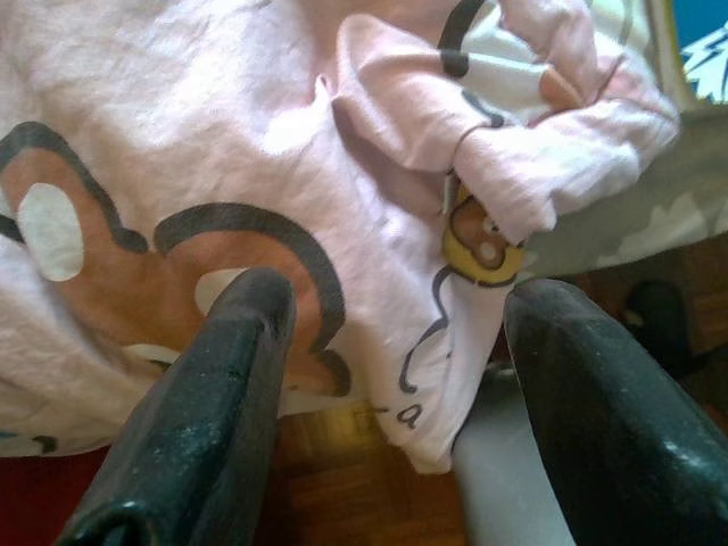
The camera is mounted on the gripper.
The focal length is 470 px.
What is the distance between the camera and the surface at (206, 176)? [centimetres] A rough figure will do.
The camera is 16 centimetres from the surface at (206, 176).
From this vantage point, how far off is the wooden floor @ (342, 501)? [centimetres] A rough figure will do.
The camera is 83 centimetres from the wooden floor @ (342, 501).
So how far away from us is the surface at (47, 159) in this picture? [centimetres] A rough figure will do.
Around 18 centimetres.
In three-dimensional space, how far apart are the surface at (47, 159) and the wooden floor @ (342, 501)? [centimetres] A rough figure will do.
~80 centimetres
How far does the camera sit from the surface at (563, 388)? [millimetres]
It's 76 millimetres away.
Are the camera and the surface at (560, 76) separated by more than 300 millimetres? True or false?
false
